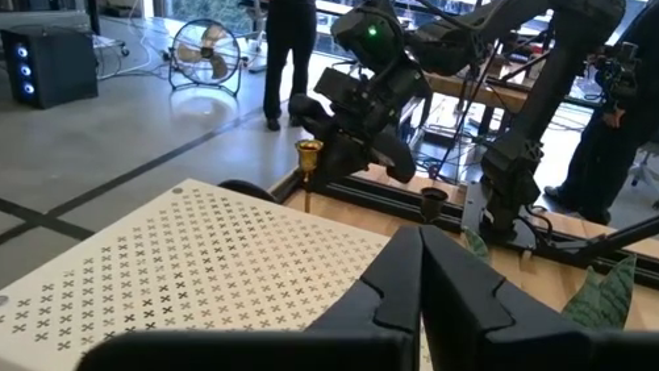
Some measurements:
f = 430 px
Need the left-right offset of the white perforated board at [216, 261] wrt the fingertips. Answer in m. Format: JSON Count left as positive.
=> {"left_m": 0.145}
How far is the white perforated board at [216, 261] beyond where the jaws currently end, along the gripper axis, in m? Format: JSON
=> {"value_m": 0.204}
